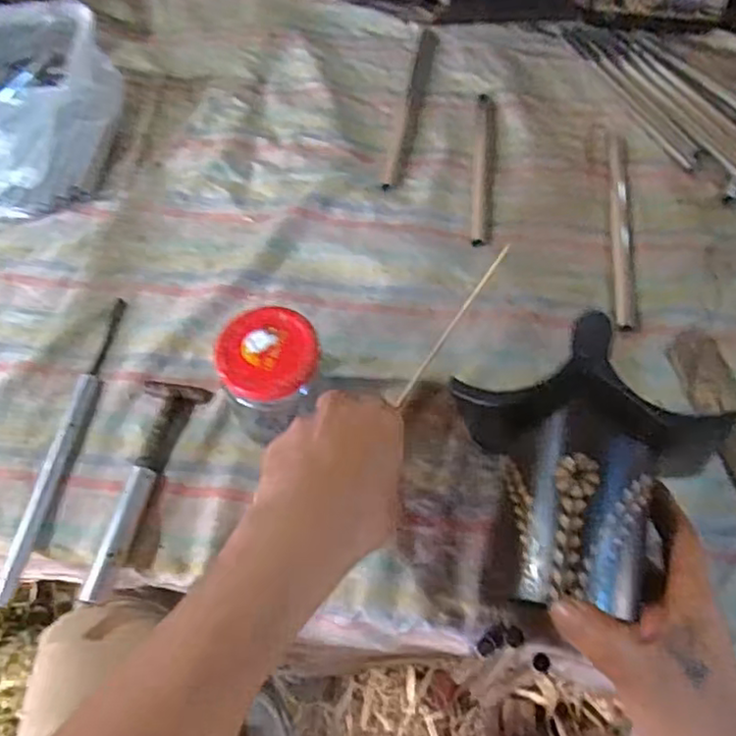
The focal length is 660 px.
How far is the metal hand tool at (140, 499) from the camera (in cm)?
44.1
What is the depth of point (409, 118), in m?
0.630
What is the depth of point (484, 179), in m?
0.586
